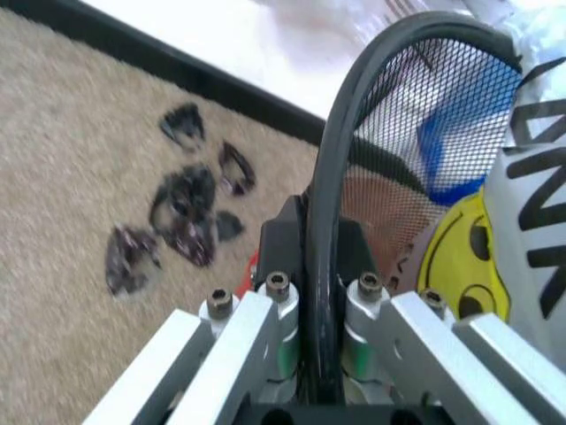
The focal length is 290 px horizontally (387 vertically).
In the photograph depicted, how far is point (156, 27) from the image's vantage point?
0.37 m

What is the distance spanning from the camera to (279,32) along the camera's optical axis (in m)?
0.36

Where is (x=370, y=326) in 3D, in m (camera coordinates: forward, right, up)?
(0.086, 0.027, -0.025)

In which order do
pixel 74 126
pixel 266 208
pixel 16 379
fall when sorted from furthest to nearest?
pixel 266 208, pixel 74 126, pixel 16 379

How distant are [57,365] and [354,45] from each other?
41.6cm

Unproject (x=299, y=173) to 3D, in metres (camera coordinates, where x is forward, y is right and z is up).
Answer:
(0.496, 0.031, 0.052)

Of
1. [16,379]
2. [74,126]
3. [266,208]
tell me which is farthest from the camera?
[266,208]

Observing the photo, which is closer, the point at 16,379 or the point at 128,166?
the point at 16,379

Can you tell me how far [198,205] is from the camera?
1.304ft

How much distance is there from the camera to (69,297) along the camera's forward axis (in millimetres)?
309

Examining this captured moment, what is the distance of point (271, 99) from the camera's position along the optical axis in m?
0.45

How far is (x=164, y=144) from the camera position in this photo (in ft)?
1.32

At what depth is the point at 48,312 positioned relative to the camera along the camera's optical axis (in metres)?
0.30

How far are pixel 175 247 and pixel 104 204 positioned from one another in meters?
0.09

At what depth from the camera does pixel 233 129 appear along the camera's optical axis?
0.46 meters

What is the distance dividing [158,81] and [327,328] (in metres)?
0.42

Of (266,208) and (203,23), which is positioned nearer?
(203,23)

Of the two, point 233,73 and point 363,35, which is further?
point 233,73

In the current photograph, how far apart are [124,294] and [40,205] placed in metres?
0.12

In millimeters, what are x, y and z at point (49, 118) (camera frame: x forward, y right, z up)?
(347, -281, 86)

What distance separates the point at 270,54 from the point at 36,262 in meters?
0.33

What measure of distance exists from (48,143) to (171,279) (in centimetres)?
18.7

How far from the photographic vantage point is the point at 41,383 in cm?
28.1
